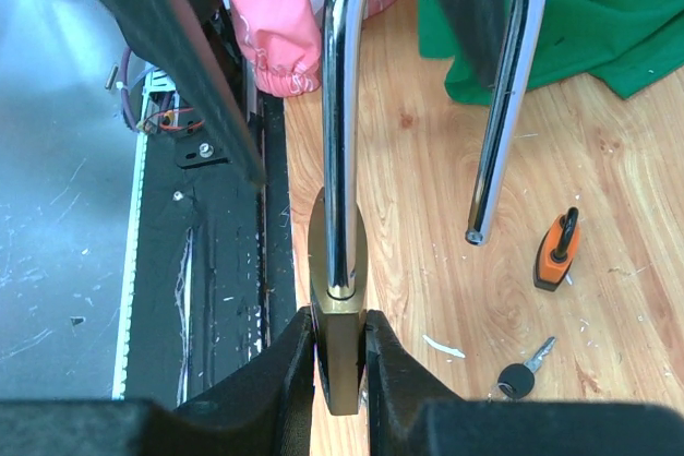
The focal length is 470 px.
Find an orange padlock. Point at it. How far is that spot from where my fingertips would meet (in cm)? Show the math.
Where the fingertips would meet: at (344, 321), depth ≈ 14.9 cm
Orange padlock: at (559, 246), depth ≈ 30.1 cm
Forward = object depth - fingertip depth = 30.1 - 14.9 = 15.2 cm
Right of the fingertips ≈ 13.2 cm
Down from the fingertips ≈ -2.8 cm
Straight-line distance = √(forward² + right² + down²) = √(15.2² + 13.2² + (-2.8)²) = 20.3 cm
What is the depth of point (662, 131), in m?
0.379
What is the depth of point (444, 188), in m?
0.397
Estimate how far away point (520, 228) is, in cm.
37.1
